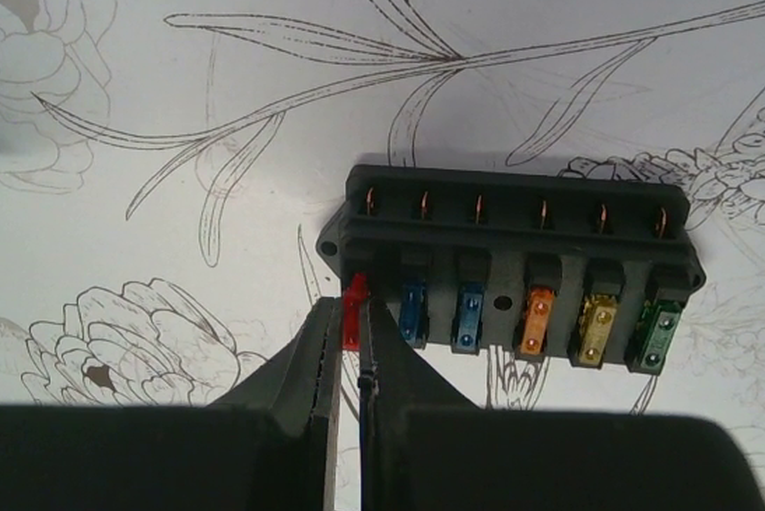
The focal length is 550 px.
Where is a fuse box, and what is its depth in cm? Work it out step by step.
Position in the image: (581, 270)
Edge pixels: (317, 244), (703, 284)
Span in the image = √((703 − 317)² + (284 − 244)²) = 388 px
Physical span ≈ 10.8 cm
Distance = focal length × physical span / span in the image = 550 × 10.8 / 388 = 15.3 cm
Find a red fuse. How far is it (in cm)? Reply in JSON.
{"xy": [357, 291], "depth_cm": 15.0}
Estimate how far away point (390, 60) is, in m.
0.15
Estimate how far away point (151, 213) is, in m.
0.19
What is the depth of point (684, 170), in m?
0.15
